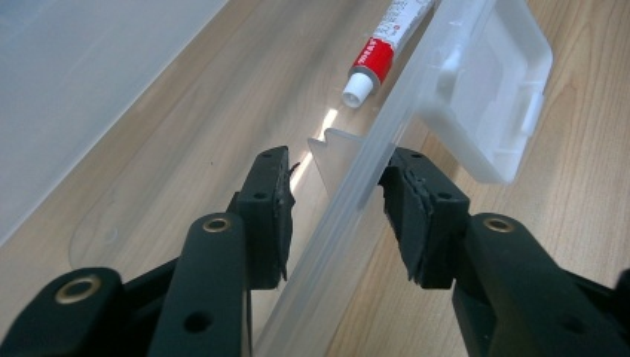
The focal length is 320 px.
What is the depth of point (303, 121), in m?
0.211
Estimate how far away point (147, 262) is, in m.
0.185
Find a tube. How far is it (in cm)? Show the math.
Pixel: (403, 17)
Endpoints: (369, 39), (395, 56)
Apparent size = √((395 − 369)² + (56 − 39)²) = 31 px
Actual size ≈ 2.0 cm
Depth = focal length × actual size ÷ apparent size = 320 × 2.0 ÷ 31 = 20.6 cm
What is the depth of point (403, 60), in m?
0.221
